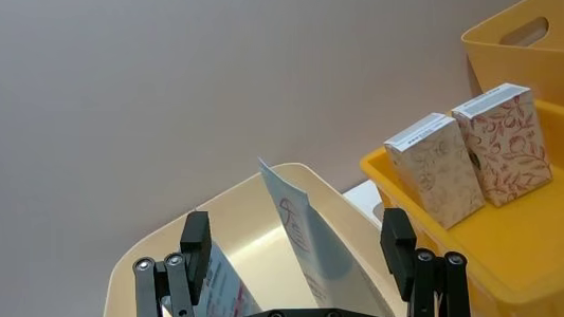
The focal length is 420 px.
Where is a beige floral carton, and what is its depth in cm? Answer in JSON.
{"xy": [429, 154], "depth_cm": 37.5}
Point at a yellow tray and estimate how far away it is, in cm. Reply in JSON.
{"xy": [542, 252], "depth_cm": 33.7}
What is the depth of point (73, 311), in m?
0.508
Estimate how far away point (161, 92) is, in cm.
45.9
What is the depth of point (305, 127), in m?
0.512
